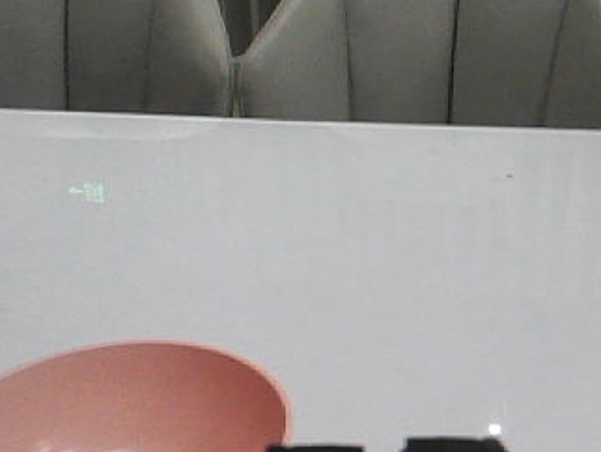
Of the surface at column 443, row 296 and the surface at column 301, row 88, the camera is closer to the surface at column 443, row 296.
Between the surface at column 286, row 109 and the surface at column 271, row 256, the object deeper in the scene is the surface at column 286, row 109.
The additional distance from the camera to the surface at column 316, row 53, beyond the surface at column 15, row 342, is 24 in.
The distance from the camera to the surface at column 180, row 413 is 15 in.
